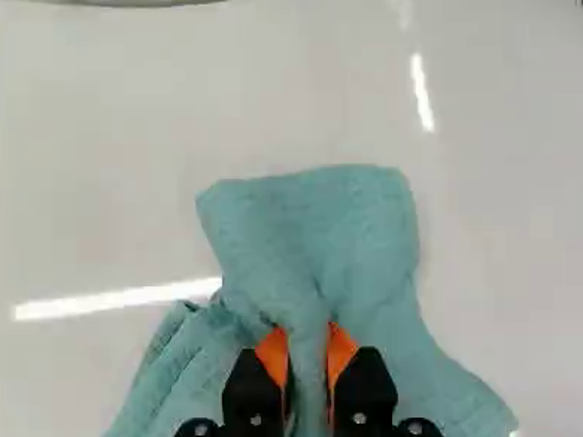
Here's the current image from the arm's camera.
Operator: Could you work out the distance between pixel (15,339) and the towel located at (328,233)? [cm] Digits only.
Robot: 20
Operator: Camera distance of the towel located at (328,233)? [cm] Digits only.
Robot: 20
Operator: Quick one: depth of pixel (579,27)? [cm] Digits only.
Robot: 27
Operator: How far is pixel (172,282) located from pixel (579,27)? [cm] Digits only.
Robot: 34
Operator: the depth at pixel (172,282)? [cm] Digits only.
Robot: 22
